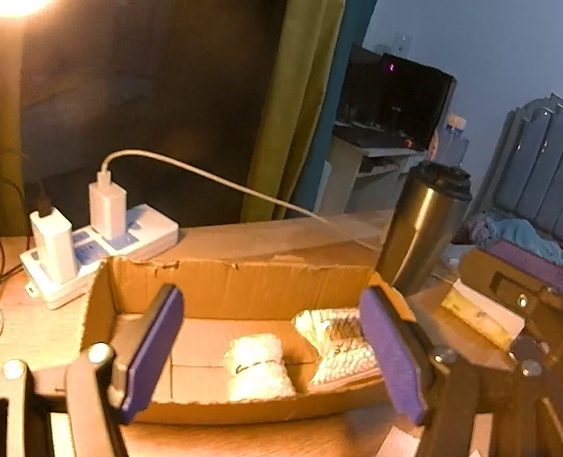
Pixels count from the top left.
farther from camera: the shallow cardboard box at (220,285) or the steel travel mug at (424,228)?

The steel travel mug

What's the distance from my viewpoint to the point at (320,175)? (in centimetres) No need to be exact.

Roughly 113 cm

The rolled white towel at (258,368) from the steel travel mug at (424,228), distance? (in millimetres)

Roughly 244 mm

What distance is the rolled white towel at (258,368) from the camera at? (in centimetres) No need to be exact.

Roughly 22 cm

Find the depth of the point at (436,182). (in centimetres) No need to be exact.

Roughly 32 cm

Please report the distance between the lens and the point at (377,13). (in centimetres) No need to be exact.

Roughly 164 cm

